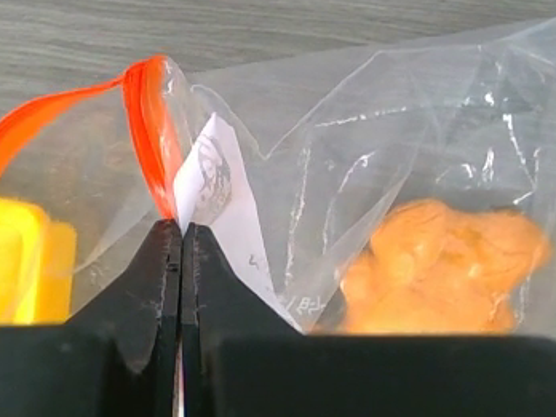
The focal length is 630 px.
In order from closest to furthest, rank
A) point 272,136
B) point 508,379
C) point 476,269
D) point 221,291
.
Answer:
1. point 508,379
2. point 221,291
3. point 476,269
4. point 272,136

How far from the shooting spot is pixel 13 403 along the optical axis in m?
0.032

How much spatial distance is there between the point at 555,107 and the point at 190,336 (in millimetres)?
262

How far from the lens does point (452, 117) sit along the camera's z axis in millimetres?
301

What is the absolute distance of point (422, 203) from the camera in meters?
0.298

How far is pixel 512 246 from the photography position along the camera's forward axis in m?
0.287

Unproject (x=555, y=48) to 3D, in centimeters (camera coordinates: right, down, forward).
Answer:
(12.5, -7.3, 29.7)

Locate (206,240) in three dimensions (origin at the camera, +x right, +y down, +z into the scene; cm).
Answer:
(-1.5, 0.6, 12.7)

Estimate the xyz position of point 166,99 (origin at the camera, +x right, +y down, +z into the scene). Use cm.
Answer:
(-2.7, -2.6, 14.8)

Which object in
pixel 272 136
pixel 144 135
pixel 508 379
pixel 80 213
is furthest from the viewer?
pixel 80 213

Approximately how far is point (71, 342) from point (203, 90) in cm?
29.3

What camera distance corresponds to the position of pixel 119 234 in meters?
0.334

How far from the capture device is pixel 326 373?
1.38 inches

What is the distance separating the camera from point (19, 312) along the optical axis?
0.984ft

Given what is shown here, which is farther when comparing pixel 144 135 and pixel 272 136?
pixel 272 136

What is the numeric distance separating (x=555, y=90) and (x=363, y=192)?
0.317ft

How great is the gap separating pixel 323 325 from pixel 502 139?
4.63 inches

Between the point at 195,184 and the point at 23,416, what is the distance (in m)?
0.112

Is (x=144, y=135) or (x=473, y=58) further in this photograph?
(x=473, y=58)

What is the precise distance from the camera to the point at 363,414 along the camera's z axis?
3.4 cm

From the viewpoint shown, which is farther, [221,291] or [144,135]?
[144,135]

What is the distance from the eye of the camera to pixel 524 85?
29.8 centimetres

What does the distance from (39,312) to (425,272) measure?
0.180 metres
